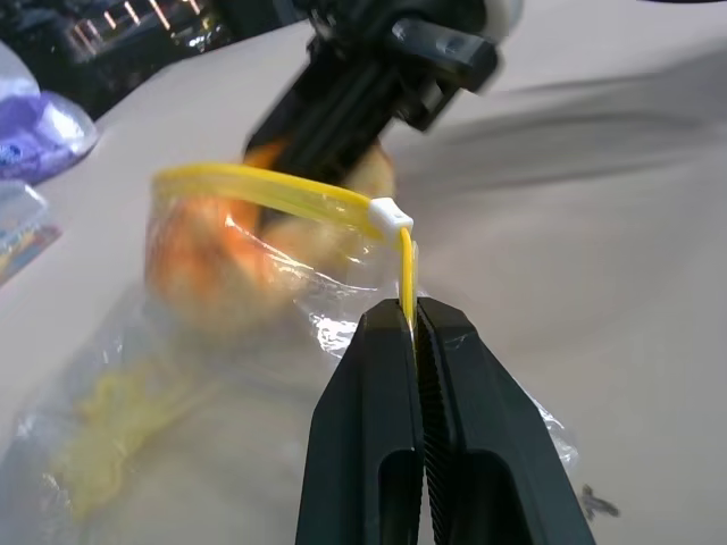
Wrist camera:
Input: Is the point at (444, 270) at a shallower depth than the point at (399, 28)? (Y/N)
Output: N
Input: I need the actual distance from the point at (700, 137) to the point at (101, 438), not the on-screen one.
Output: about 282mm
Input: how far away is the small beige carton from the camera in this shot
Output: not in this picture
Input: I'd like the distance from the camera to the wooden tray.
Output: not in this picture
